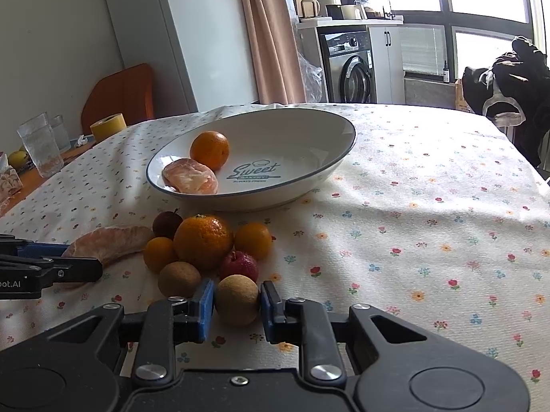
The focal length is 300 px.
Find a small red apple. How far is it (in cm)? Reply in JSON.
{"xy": [239, 265], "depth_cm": 17.8}
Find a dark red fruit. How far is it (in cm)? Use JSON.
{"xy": [167, 223], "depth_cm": 23.1}
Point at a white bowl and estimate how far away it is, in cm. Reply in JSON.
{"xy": [310, 119], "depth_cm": 32.5}
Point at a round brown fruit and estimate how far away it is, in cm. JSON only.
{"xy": [237, 299], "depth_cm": 12.7}
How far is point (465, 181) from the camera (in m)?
0.21
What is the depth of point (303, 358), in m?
0.06
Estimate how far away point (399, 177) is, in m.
0.24
